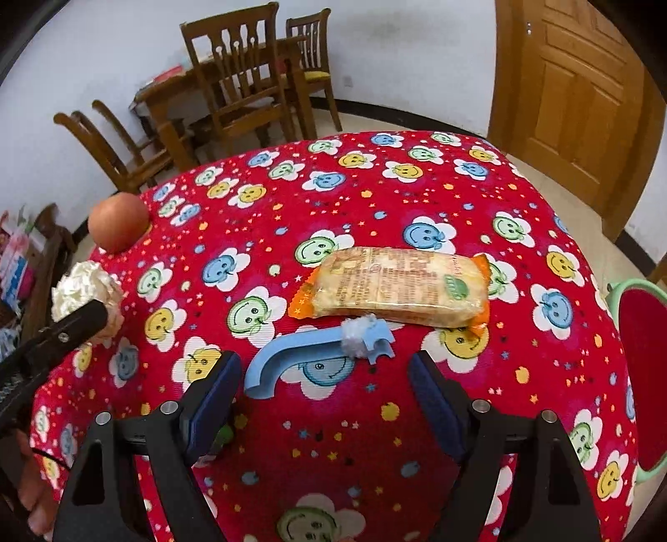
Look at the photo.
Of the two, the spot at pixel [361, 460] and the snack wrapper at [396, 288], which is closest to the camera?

The spot at pixel [361, 460].

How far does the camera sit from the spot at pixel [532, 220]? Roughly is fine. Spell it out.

One hundred fifty-nine millimetres.

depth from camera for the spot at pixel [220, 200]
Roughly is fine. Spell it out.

Two hundred twenty-nine millimetres.

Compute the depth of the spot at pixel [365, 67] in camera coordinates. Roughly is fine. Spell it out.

One thousand three hundred twenty-nine millimetres.

